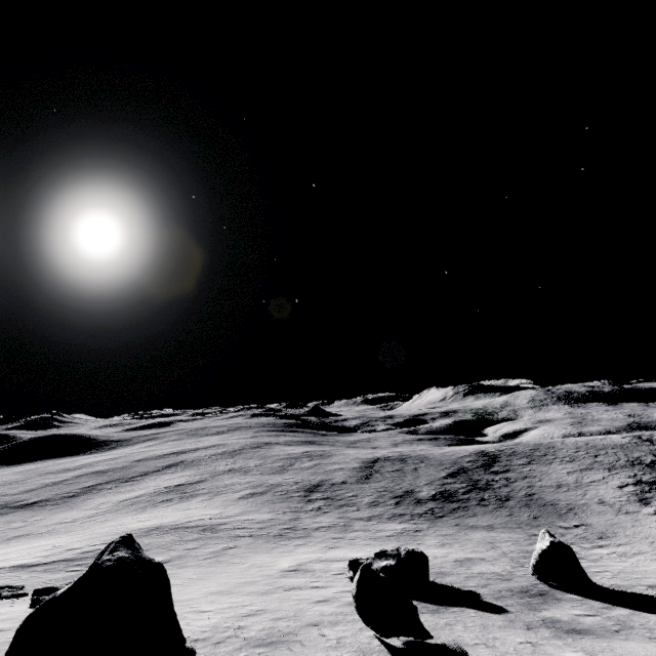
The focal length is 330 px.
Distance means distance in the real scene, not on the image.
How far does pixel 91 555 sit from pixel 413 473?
38.6m

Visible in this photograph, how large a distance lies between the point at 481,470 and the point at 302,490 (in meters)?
25.3

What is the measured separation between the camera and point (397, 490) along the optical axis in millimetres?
39781

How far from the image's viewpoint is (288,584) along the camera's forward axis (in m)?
14.3

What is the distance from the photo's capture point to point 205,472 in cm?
5953

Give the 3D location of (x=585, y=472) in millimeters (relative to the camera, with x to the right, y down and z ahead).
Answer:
(33648, 18797, 42812)

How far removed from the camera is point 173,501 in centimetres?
4131

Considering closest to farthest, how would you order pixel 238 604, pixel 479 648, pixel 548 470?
pixel 479 648
pixel 238 604
pixel 548 470

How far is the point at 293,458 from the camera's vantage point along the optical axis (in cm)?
6331

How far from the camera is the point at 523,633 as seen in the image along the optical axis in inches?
384

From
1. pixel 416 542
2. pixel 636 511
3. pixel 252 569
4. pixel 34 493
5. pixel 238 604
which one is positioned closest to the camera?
pixel 238 604

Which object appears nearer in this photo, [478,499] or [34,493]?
[478,499]

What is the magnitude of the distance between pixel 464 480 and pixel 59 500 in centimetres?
6102

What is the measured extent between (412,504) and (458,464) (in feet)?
63.1

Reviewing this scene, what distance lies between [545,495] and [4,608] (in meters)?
43.6

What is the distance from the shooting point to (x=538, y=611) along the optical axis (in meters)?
11.8

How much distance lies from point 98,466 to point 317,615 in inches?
3527

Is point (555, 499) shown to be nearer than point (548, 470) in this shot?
Yes

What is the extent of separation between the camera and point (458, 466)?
49094mm

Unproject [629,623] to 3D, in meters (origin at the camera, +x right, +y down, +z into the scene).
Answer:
(10.13, 9.92, 11.01)

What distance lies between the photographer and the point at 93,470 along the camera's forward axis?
73250 millimetres

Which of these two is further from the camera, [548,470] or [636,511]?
[548,470]

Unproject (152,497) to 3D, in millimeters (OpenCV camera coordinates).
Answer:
(-24553, 23694, 45812)
